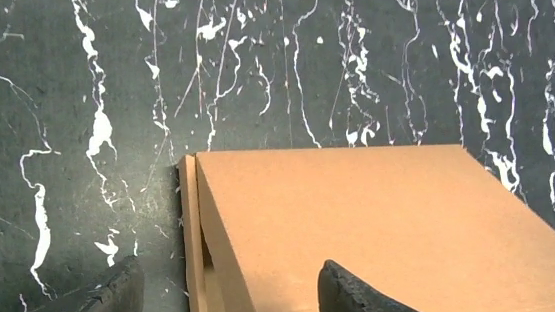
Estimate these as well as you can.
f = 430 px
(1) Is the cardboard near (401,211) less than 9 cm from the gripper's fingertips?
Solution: no
